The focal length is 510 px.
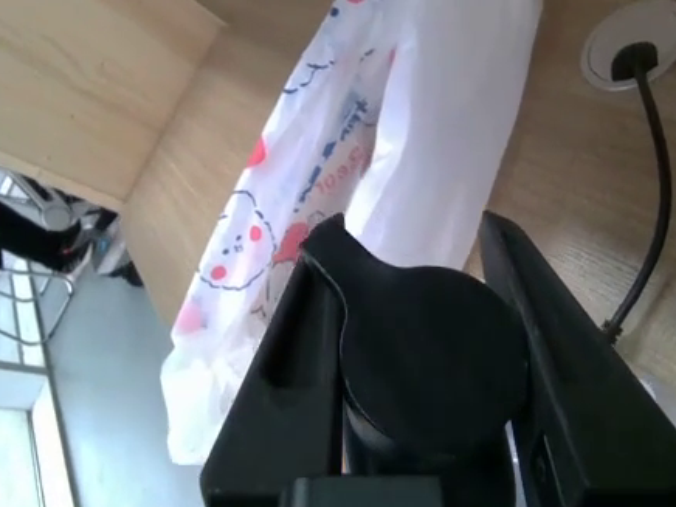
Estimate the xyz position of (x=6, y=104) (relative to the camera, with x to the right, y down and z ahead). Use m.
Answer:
(-0.420, -0.189, 0.661)

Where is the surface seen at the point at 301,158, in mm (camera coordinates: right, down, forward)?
(-25, -66, 355)

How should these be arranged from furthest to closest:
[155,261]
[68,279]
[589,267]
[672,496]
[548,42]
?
[68,279], [155,261], [548,42], [589,267], [672,496]

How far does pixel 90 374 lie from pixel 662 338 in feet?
8.459

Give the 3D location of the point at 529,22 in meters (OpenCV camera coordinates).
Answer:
(0.119, -0.144, 0.306)

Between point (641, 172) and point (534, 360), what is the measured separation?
24.4 centimetres

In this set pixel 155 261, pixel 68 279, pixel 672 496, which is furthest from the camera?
pixel 68 279

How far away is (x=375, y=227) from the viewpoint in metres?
0.266

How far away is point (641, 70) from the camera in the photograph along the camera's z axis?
28.7cm

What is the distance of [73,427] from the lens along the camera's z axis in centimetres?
231.4

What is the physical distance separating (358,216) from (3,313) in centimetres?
350.3

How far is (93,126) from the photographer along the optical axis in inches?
28.22

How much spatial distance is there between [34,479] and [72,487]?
18.16 inches

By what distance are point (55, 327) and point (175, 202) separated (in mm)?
2717

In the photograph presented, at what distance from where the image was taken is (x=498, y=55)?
0.292 m

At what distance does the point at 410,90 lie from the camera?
0.860 ft

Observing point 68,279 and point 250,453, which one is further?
point 68,279

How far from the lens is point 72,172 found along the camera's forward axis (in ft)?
2.423

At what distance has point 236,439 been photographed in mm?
74

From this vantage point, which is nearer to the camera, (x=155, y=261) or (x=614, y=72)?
(x=614, y=72)

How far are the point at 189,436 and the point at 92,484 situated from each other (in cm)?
207.3

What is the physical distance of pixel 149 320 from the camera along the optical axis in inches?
86.12

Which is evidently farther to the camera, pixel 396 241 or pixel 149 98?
pixel 149 98
